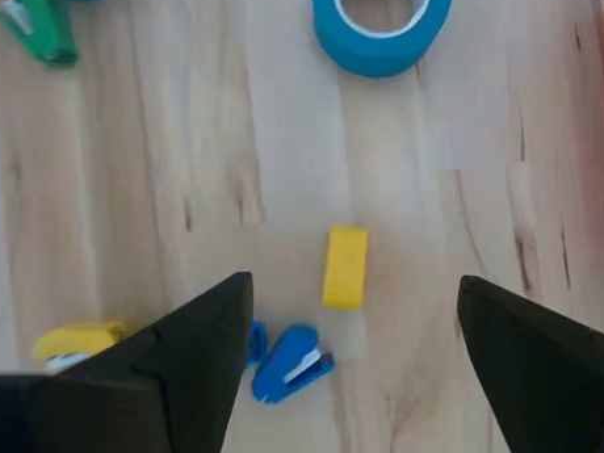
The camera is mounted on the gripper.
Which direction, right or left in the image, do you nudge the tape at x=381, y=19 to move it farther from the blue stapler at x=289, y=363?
right
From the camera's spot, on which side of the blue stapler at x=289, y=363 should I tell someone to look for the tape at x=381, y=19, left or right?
right
